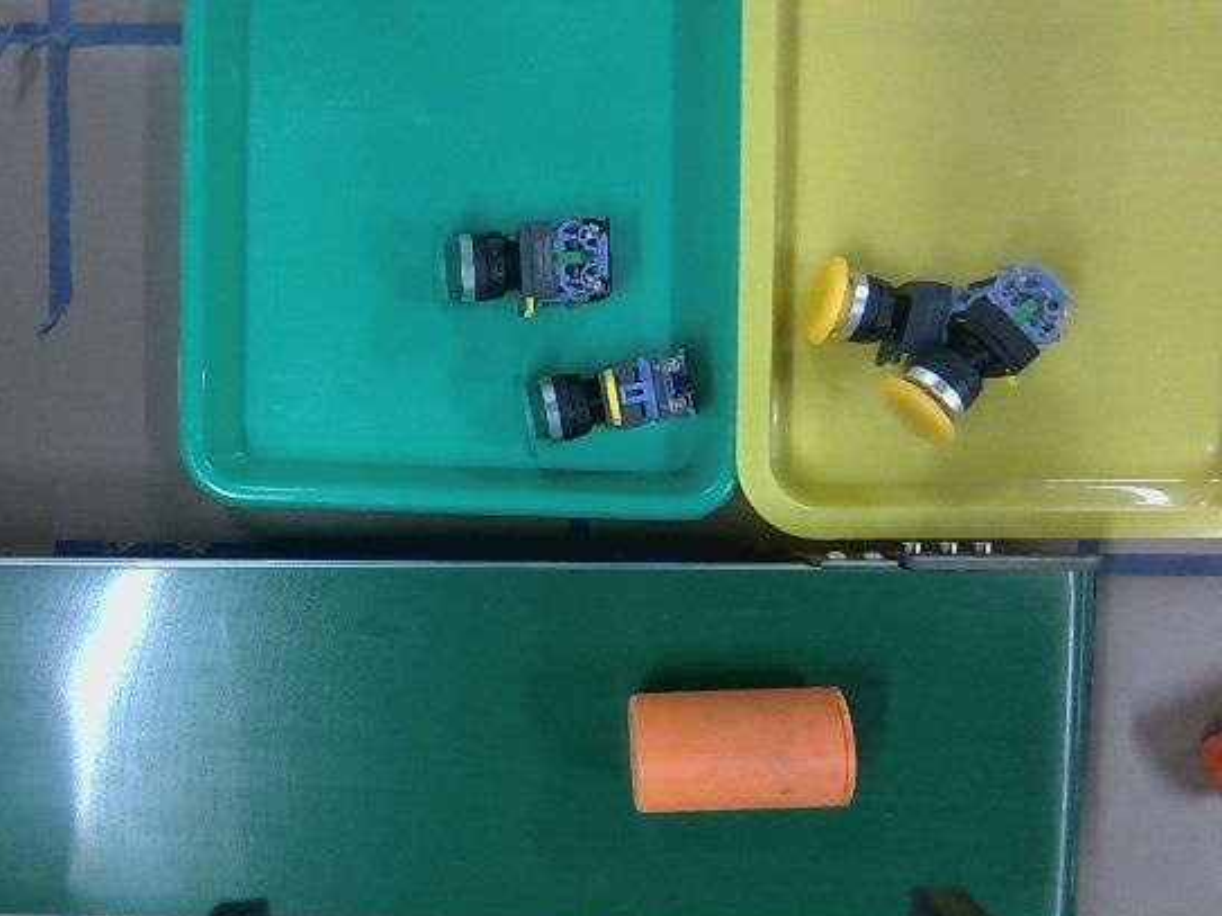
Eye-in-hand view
Looking at the orange cylinder at (710, 748), how wide is it? A rough figure will do.
about 4 cm
Distance of the orange cylinder at (710, 748) from the lens? A rough figure will do.
about 40 cm
What's the span of the orange cylinder at (710, 748) along its longest direction? A rough figure will do.
about 9 cm
